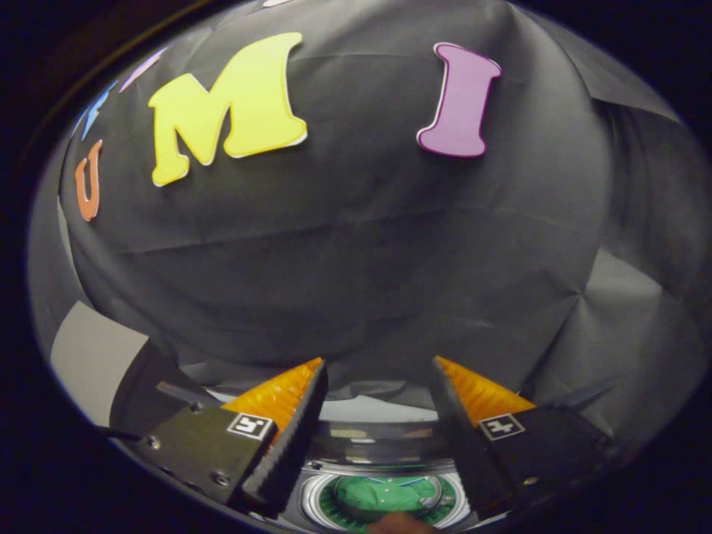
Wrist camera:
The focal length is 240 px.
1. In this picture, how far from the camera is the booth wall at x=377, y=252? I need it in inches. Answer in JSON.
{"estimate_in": 17.6}
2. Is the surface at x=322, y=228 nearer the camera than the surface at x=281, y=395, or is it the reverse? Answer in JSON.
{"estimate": "surface at x=281, y=395"}
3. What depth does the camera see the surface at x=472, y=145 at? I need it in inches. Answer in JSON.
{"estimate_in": 12.4}
